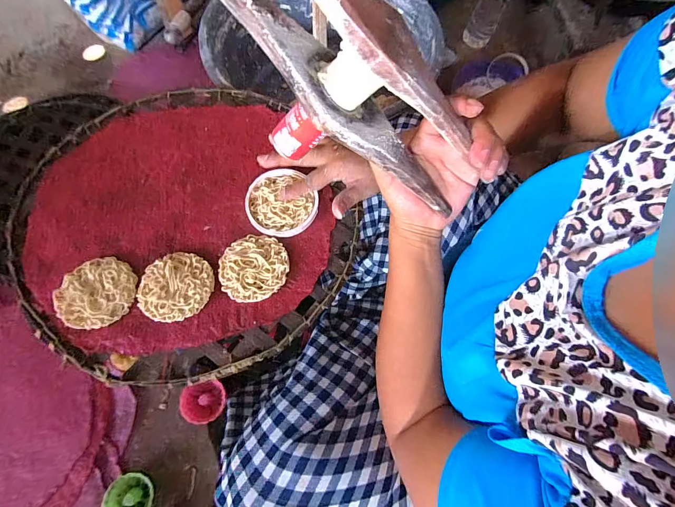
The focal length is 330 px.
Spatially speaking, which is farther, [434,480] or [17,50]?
[17,50]

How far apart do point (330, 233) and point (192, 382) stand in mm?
214

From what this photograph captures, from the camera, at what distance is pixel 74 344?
33.3cm

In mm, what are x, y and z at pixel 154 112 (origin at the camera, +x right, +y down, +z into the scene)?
(-248, -190, 445)

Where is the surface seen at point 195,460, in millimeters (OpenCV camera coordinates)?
(-211, 307, 490)

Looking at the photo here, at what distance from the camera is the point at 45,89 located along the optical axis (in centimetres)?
74.7

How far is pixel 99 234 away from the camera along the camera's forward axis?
37.8 cm

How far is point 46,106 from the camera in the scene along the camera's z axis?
0.651 m

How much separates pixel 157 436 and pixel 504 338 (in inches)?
20.02

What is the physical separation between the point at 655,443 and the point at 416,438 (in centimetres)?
18.6

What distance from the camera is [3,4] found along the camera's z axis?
647mm

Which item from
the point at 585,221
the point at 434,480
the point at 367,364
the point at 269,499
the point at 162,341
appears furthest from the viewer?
the point at 367,364

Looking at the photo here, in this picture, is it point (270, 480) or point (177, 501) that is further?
point (177, 501)

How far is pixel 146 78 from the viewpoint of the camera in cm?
73.8

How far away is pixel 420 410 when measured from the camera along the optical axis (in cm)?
30.2

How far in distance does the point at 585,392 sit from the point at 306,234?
296 millimetres

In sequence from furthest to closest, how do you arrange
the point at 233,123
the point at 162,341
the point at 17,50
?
the point at 17,50 → the point at 233,123 → the point at 162,341

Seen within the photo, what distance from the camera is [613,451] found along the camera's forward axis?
0.461ft

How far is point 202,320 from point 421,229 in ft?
0.806

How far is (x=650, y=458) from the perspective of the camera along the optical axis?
13.1 cm

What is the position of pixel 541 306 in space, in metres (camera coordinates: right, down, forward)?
(0.138, 0.036, 0.224)

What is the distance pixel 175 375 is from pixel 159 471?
0.853 feet

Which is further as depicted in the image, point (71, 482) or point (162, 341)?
point (71, 482)
